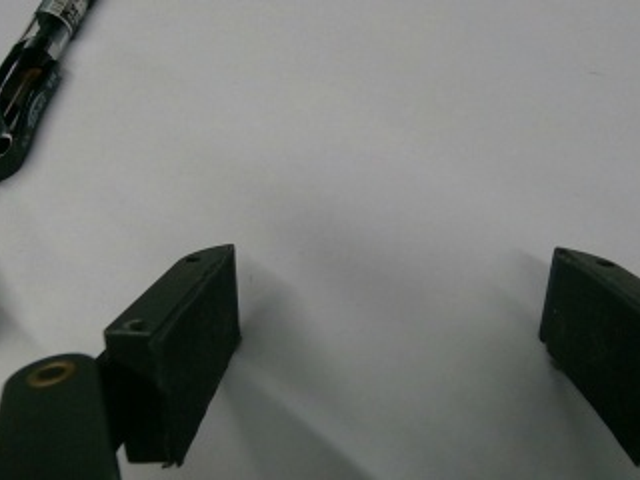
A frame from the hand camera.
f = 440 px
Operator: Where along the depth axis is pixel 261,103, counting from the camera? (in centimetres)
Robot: 14.0 centimetres from the camera.
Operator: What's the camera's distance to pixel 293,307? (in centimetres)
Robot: That's 10.6 centimetres.
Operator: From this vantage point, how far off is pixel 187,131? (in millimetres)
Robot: I'd say 137 millimetres.
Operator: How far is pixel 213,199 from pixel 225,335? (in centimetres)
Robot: They're about 4.0 centimetres apart.
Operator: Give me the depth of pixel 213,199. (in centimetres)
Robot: 11.0 centimetres from the camera.
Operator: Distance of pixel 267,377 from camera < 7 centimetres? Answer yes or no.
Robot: No.
